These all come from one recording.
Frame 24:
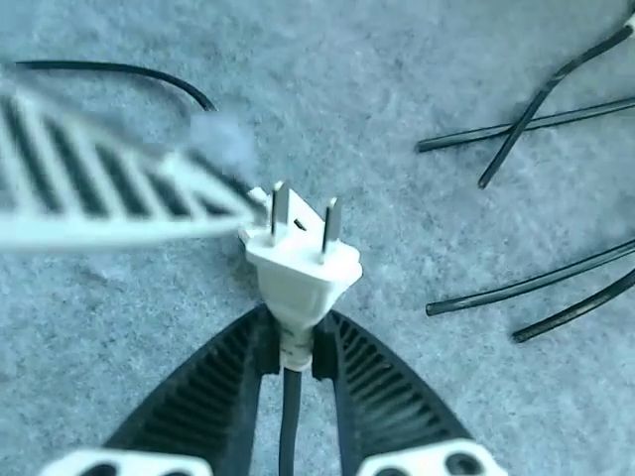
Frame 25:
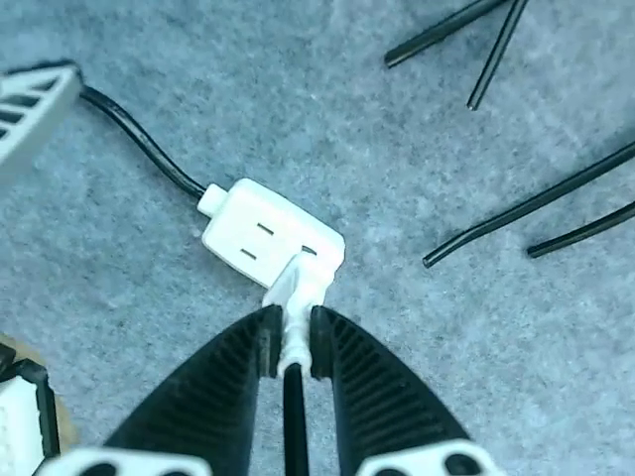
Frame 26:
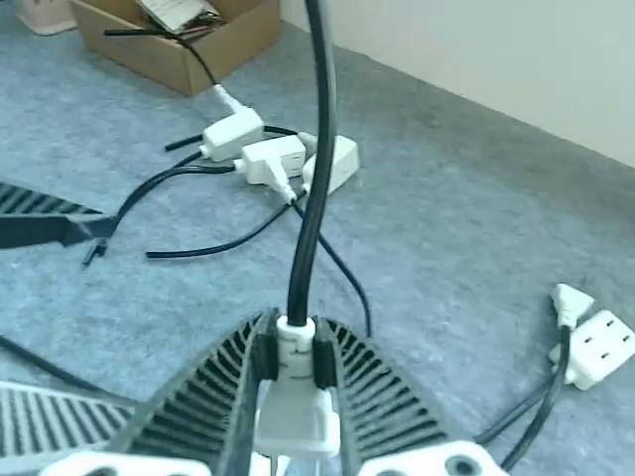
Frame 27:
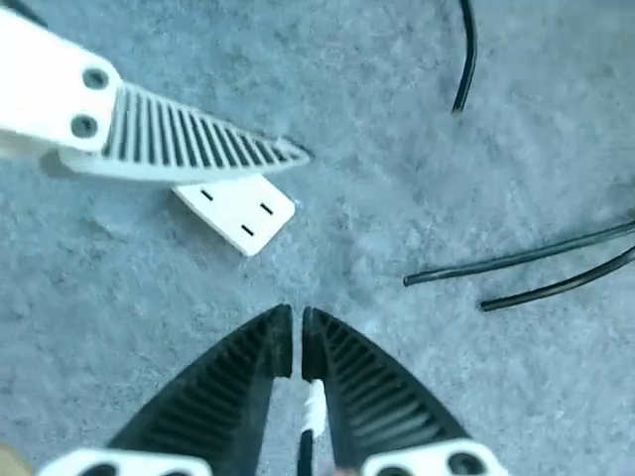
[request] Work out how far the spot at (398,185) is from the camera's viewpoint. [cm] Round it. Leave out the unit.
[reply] 22
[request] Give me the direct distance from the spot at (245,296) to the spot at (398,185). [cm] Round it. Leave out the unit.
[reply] 9
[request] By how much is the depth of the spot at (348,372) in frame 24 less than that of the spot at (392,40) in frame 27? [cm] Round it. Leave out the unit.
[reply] 12
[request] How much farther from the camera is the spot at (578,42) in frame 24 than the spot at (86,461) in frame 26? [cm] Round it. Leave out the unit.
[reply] 17
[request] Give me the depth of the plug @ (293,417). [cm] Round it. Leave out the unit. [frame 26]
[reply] 12
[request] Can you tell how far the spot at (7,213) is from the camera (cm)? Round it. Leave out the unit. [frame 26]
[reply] 13
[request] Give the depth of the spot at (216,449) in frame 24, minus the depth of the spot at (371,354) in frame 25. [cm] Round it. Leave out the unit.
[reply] -3
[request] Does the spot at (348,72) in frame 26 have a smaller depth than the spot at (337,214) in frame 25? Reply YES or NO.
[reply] NO
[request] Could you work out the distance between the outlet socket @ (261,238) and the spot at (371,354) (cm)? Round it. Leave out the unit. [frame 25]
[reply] 7
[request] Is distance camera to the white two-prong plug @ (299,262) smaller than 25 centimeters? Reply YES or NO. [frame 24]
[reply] YES
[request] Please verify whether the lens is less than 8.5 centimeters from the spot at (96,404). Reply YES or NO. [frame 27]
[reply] NO
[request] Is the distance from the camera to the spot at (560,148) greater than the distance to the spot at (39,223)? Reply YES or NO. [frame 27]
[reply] YES
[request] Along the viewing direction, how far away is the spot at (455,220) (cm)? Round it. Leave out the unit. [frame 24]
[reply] 21
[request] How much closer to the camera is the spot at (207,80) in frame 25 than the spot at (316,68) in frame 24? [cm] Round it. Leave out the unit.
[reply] 5
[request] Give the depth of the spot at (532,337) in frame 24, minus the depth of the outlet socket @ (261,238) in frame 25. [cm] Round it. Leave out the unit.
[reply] 4
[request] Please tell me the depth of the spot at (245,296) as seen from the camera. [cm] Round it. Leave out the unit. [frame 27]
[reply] 21
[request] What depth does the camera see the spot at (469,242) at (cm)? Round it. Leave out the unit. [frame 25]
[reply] 18
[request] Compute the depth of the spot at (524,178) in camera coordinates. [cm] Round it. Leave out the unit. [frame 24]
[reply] 22
